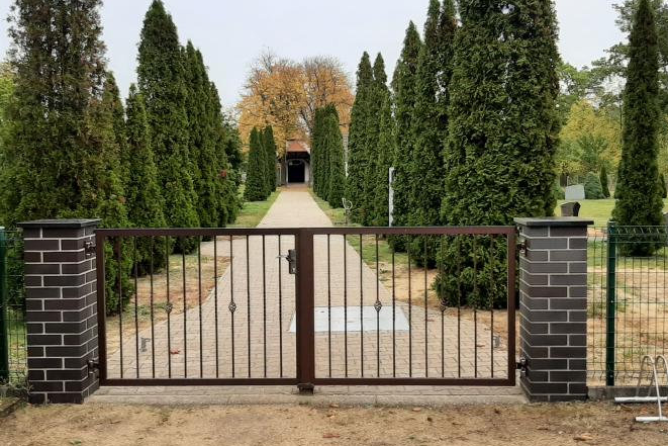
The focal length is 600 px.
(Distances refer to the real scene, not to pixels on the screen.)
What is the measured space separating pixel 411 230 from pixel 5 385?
3.40 metres

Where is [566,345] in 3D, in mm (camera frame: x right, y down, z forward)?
(1745, 913, 4609)

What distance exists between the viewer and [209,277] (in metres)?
11.3

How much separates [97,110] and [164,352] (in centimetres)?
334

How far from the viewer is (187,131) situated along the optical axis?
46.9 feet

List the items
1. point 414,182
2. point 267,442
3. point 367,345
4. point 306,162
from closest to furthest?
point 267,442 → point 367,345 → point 414,182 → point 306,162

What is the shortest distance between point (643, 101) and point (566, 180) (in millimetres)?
43394

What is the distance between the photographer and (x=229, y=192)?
20.7 metres

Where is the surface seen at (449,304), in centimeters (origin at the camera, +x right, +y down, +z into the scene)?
(161, 114, 856)

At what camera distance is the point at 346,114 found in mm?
49651

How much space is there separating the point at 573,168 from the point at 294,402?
46.6m

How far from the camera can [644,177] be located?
45.3 ft

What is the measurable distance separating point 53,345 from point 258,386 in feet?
5.30

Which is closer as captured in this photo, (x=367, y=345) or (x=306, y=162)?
(x=367, y=345)

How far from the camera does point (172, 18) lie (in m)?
13.6

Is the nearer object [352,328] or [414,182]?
[352,328]

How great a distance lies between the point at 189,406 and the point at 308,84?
145 feet

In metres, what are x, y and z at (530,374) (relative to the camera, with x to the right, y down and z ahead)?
(1.48, 1.14, 4.65)

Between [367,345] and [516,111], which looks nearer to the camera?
[367,345]

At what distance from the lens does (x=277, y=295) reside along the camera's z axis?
9176 mm

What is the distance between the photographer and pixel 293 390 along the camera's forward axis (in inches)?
192

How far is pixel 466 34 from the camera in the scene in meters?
8.22

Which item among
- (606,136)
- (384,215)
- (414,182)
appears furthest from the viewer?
(606,136)
